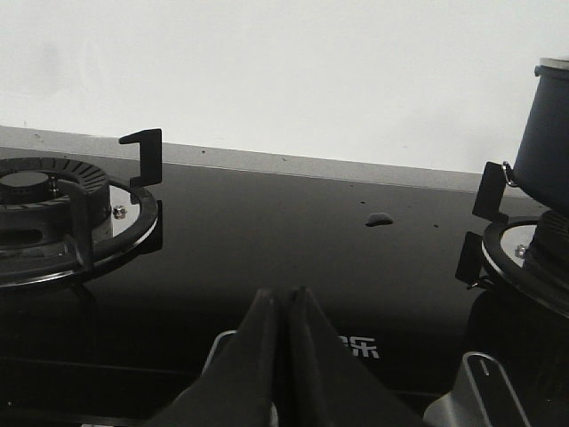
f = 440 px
**What's the camera depth reading for the pot located at 544,132?
A) 0.20 metres
B) 0.29 metres
C) 0.13 metres**
B

**What's the depth of the surface at 342,22 in this frame?
A) 0.24 metres
B) 0.51 metres**
B

**Quick one: the surface at 126,407 or the surface at 218,157, which is farther out from the camera?
A) the surface at 126,407
B) the surface at 218,157**
B

**If I'm looking through this camera, how far away is the surface at 339,107?
A) 0.19 metres
B) 0.32 metres
C) 0.94 metres
D) 0.55 metres**
D

**What's the camera's distance to the surface at 300,312?
A) 0.03 metres
B) 0.10 metres
C) 0.05 metres
D) 0.01 metres**
B

**I'd like the distance from the camera to the surface at 226,75.
A) 0.16 metres
B) 0.09 metres
C) 0.53 metres
D) 0.30 metres**
C

